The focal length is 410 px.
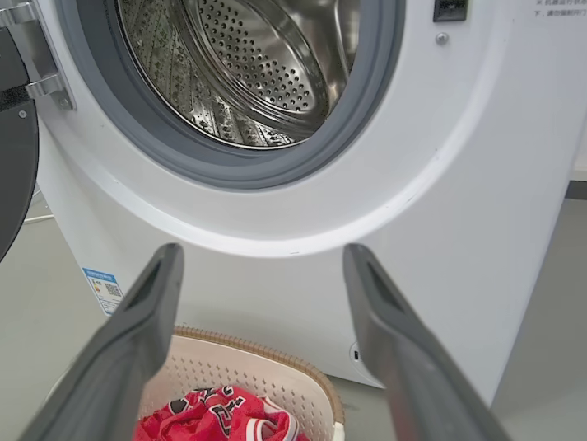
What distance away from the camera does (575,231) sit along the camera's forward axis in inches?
33.15

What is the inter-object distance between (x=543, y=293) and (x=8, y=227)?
2.642ft

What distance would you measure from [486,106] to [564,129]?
54 mm

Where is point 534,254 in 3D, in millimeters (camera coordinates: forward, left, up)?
(365, -206, -29)

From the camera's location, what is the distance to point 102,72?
433 millimetres

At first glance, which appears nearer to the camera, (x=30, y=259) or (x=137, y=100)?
(x=137, y=100)

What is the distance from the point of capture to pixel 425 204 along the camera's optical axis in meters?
0.37

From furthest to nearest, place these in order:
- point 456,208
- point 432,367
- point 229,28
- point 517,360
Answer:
1. point 229,28
2. point 517,360
3. point 456,208
4. point 432,367

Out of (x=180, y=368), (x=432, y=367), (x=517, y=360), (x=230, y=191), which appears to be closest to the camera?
(x=432, y=367)

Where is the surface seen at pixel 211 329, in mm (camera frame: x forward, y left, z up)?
(599, 126, -164)

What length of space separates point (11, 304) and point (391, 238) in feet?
2.68

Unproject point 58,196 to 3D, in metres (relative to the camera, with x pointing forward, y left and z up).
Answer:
(0.542, 0.331, 0.034)

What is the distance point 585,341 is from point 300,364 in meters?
0.46

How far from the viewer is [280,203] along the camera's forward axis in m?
0.45

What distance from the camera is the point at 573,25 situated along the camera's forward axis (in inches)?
10.54

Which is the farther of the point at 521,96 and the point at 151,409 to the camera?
the point at 151,409

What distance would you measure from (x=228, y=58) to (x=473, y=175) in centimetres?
57.7

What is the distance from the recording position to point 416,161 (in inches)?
14.49

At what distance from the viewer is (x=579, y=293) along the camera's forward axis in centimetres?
70.9

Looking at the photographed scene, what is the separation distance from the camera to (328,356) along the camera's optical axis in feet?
1.79

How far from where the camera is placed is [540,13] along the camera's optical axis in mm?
269

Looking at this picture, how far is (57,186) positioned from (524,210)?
0.55 metres

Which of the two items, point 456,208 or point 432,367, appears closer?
point 432,367
